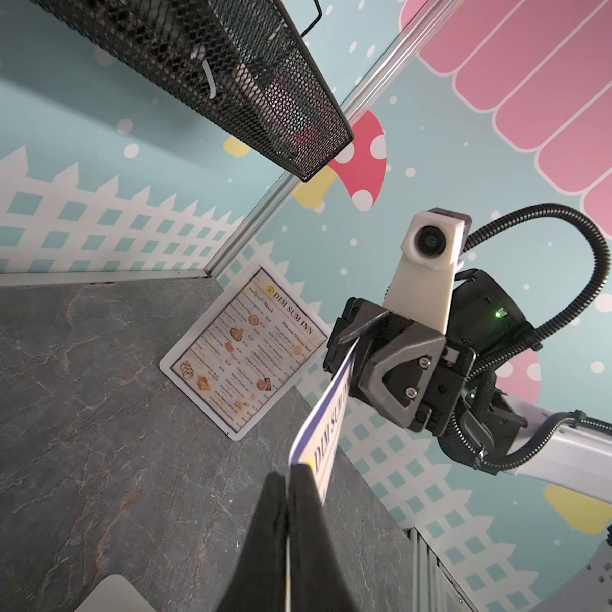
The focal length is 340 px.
**Question:** Before the grasp: does the leaning menu fit within a 0.3 metres grip aperture? Write 1 for yes and 0 for no.
**Answer:** 1

**Question:** what is distance of the leaning menu to the camera
[metres] Leave out the unit.
**Answer:** 0.515

